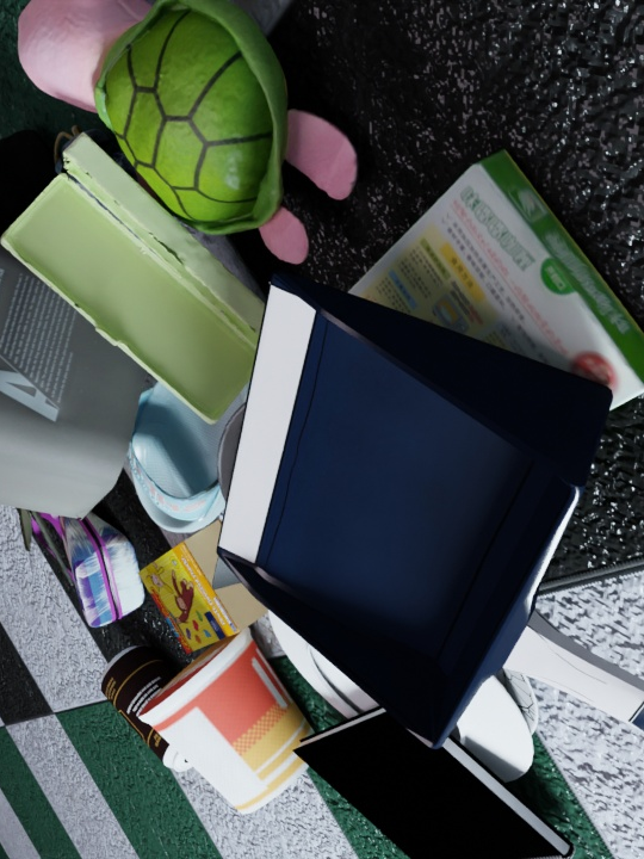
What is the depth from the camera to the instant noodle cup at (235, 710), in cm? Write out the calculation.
Edge pixels: (186, 667), (284, 789)
Physical size parallel to the image plane ~ 13.8 cm
Size in pixels = sqrt((284 - 186)**2 + (789 - 667)**2) = 156 px
Focal length ~ 1090 px
Distance from the camera = focal length * physical size / size in pixels = 1090 * 13.8 / 156 = 96.4 cm
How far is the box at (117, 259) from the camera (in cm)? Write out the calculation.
Edge pixels: (43, 189), (251, 375)
Physical size parallel to the image plane ~ 17.6 cm
Size in pixels = sqrt((251 - 43)**2 + (375 - 189)**2) = 279 px
Distance from the camera = focal length * physical size / size in pixels = 1090 * 17.6 / 279 = 68.8 cm
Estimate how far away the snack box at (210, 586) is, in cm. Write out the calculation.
Edge pixels: (183, 538), (232, 635)
Physical size parallel to the image plane ~ 9.8 cm
Size in pixels = sqrt((232 - 183)**2 + (635 - 538)**2) = 109 px
Distance from the camera = focal length * physical size / size in pixels = 1090 * 9.8 / 109 = 98.0 cm
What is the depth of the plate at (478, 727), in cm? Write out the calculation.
Edge pixels: (266, 620), (536, 728)
Physical size parallel to the image plane ~ 20.2 cm
Size in pixels = sqrt((536 - 266)**2 + (728 - 620)**2) = 291 px
Distance from the camera = focal length * physical size / size in pixels = 1090 * 20.2 / 291 = 75.7 cm
